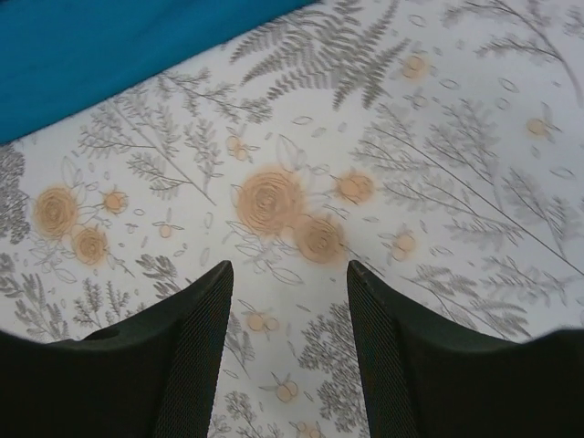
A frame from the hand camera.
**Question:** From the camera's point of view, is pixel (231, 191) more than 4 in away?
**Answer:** Yes

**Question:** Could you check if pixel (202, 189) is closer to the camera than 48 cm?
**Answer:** Yes

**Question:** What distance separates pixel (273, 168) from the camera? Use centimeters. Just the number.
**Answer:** 23.4

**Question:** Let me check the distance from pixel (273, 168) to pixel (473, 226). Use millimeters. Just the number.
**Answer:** 126

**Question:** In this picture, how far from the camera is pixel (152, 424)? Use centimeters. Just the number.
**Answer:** 7.0

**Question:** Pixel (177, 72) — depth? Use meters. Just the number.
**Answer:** 0.254

